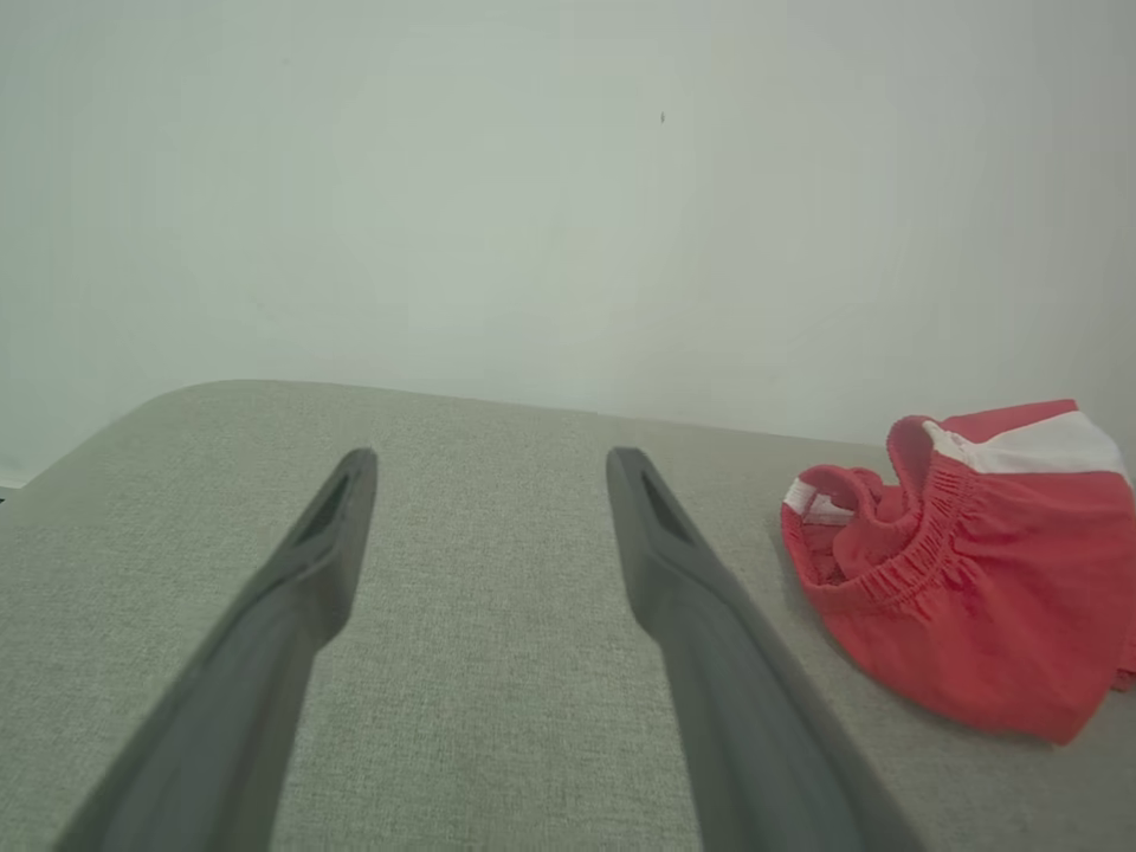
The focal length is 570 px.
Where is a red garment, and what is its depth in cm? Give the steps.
Pixel: (996, 589)
Opposite edges: (971, 415), (1070, 739)
Span in the image = sqrt((1070 - 971)**2 + (739 - 415)**2) = 339 px
Actual span ~ 14.7 cm
Distance = focal length * actual span / span in the image = 570 * 14.7 / 339 = 24.7 cm
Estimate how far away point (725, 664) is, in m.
0.068
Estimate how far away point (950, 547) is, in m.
0.249
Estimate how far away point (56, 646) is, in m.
0.237
